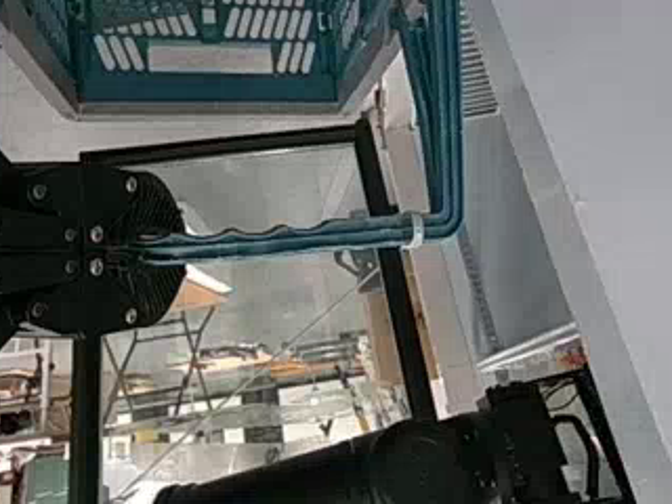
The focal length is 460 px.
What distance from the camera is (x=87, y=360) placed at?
0.717 meters

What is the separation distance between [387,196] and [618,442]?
63.6 cm

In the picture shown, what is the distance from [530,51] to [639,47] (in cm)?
7.4

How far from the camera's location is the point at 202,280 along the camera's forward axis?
82.3 cm

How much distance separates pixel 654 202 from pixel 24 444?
3039 mm

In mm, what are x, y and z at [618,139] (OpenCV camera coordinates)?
(171, -68, 276)

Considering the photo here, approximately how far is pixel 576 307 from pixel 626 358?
0.044 meters

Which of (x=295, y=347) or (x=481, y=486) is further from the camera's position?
(x=295, y=347)

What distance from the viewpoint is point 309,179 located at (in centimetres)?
87.3

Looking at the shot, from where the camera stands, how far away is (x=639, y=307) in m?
0.239

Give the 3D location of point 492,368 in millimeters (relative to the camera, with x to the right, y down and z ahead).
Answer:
(230, 172, 673)

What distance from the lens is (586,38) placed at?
30.4 cm

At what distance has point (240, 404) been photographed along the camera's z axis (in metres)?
0.757

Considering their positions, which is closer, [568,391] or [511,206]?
[568,391]

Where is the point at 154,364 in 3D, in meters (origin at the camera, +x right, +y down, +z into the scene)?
(-0.310, 0.192, 0.772)

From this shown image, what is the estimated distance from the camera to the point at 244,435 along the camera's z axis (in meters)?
0.740

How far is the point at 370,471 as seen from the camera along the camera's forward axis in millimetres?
317

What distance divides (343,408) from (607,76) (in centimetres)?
61.8

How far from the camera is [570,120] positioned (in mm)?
280

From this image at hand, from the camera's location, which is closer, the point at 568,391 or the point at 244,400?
the point at 568,391

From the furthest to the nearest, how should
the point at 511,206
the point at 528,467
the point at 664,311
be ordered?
the point at 511,206 > the point at 528,467 > the point at 664,311

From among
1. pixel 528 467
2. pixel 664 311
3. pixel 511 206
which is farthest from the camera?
pixel 511 206

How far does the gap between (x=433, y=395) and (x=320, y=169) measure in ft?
1.504
